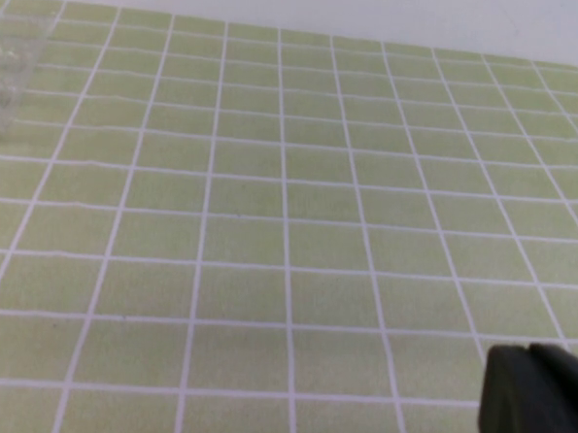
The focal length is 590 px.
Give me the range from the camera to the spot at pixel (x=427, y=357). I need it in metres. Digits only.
0.298
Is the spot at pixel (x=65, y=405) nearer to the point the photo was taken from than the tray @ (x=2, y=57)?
Yep.
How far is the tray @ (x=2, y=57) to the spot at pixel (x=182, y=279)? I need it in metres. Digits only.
0.268
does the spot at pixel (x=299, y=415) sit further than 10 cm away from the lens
Yep.
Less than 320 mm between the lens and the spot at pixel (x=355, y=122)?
Nope.
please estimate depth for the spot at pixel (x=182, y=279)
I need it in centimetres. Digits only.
31.3
